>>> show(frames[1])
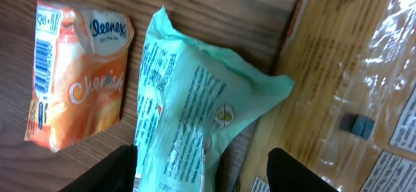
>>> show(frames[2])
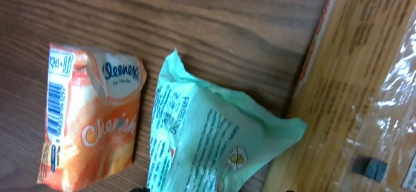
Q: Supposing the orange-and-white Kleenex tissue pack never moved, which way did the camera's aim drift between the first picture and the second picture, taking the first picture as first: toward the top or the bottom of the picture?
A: the top
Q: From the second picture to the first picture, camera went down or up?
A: down
